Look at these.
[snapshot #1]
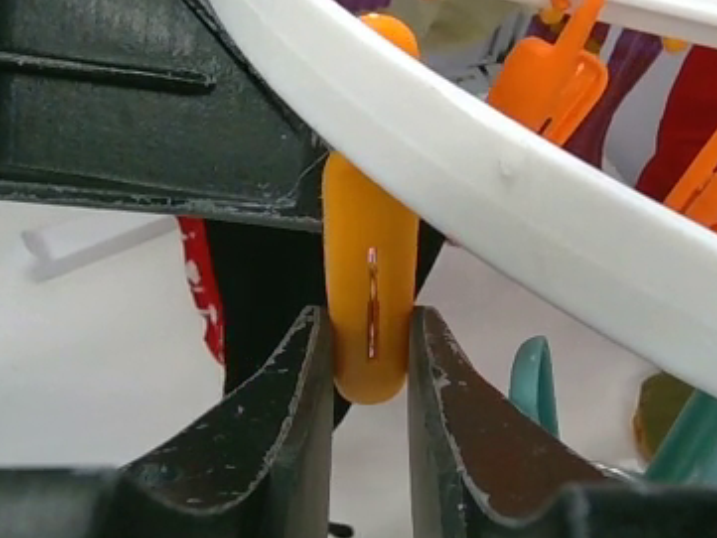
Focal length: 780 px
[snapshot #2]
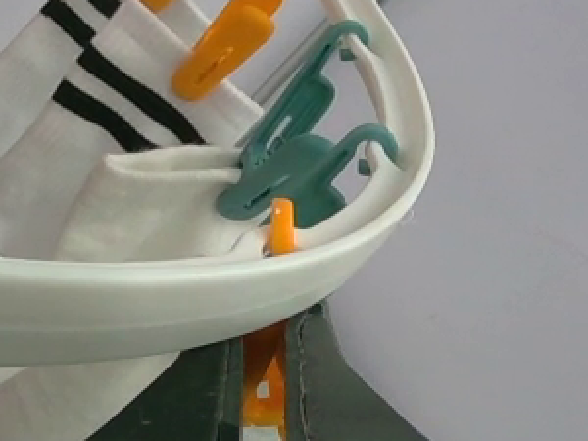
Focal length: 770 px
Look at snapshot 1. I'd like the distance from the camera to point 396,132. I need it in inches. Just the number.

4.1

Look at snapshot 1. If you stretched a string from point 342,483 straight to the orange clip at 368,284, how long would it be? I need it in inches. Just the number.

15.9

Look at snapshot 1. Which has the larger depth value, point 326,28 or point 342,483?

point 342,483

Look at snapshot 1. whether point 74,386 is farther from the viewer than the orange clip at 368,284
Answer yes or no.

Yes

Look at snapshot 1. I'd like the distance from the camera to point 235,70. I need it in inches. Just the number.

5.5

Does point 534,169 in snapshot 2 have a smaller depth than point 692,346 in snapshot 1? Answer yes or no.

No

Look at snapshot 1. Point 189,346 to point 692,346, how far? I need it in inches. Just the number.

19.2

